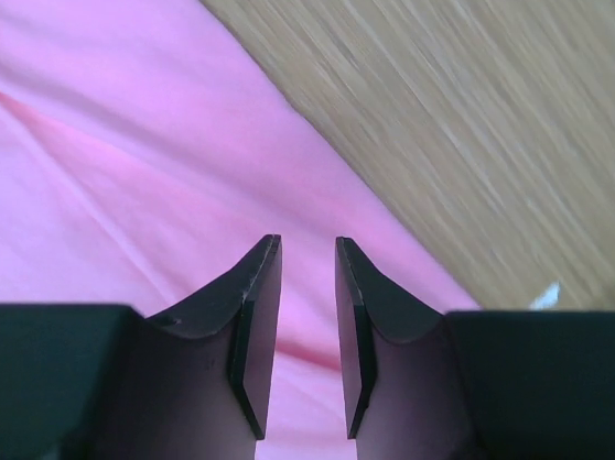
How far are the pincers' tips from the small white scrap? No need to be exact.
246 mm

